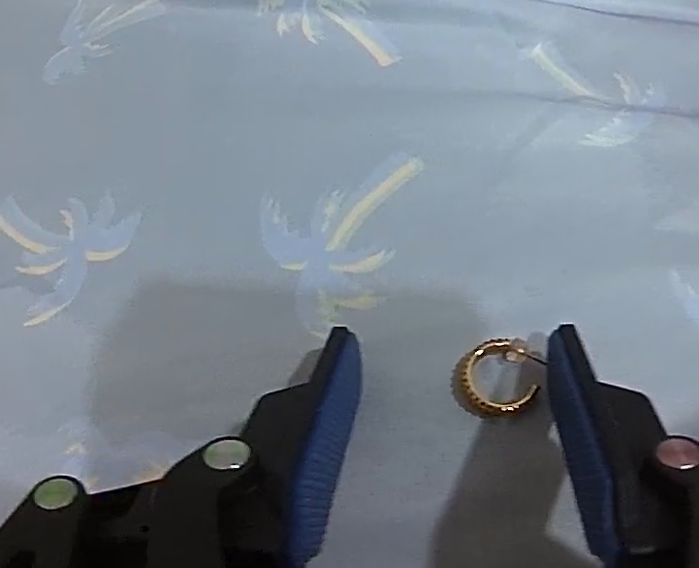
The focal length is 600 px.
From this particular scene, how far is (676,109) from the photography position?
0.527ft

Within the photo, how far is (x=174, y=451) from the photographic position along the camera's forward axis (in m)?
0.128

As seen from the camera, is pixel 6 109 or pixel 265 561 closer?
pixel 265 561

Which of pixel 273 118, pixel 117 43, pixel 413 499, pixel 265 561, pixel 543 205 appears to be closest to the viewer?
pixel 265 561

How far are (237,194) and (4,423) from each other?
0.292 feet

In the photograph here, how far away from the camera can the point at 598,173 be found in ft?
0.499

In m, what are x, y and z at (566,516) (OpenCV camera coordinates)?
(0.043, 0.051, 0.114)

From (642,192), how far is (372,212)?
7.4 centimetres

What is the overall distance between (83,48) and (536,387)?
189mm

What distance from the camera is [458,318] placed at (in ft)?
0.451

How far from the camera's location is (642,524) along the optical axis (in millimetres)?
68

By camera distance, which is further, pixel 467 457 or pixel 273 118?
pixel 273 118

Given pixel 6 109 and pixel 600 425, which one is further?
pixel 6 109

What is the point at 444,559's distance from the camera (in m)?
0.113

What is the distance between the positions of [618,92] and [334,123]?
0.291ft

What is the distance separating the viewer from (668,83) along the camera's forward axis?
16.6cm

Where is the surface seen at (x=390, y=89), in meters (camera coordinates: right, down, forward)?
(0.011, -0.058, 0.171)

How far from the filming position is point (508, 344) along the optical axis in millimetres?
133

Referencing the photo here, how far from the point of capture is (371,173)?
0.158m

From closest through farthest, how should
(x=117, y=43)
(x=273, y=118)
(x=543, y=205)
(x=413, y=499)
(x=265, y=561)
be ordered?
(x=265, y=561)
(x=413, y=499)
(x=543, y=205)
(x=273, y=118)
(x=117, y=43)

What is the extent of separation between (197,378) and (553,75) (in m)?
0.136

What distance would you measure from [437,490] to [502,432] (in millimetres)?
19

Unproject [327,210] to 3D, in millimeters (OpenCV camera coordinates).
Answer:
(-6, -19, 154)
